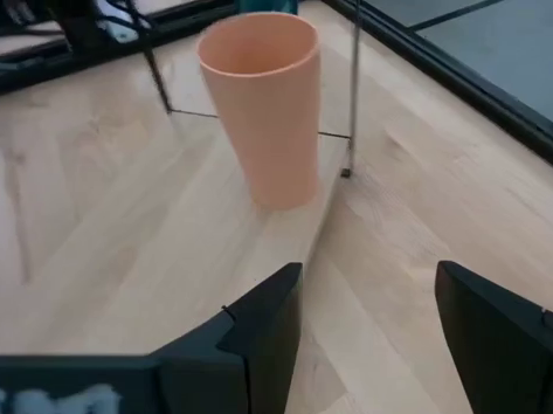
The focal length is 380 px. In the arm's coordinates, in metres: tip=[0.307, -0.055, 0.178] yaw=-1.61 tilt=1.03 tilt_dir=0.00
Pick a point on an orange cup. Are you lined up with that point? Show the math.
Orange cup: pixel (258, 50)
Where the gripper would land if lowered vertically: (366, 412)
Error right in the picture ≈ -0.065 m
Error up in the picture ≈ 0.199 m
Picture right, in the arm's axes = (cos(yaw), sin(yaw)) = (cos(-1.61), sin(-1.61)) = (-0.039, -0.999)
Picture up, in the arm's axes = (-sin(yaw), cos(yaw)) = (0.999, -0.039)
Move = error right × picture right + error up × picture up = -0.065 × (-0.039, -0.999) + 0.199 × (0.999, -0.039) = (0.201, 0.057) m
Target = tip + move = (0.307, -0.055) + (0.201, 0.057) = (0.508, 0.002) m
Length of the move = √(0.201² + 0.057²) = 0.209 m
Lined up (within 0.02 m)? 0.209 ≥ 0.02, so no
